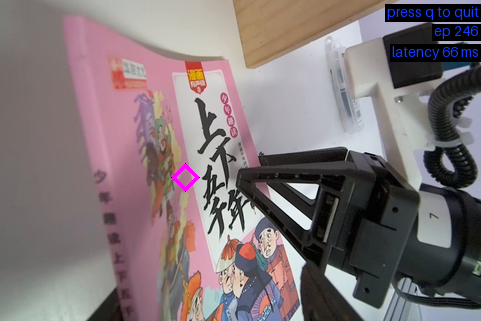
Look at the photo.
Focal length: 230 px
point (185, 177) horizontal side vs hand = left
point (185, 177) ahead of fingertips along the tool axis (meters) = 0.06
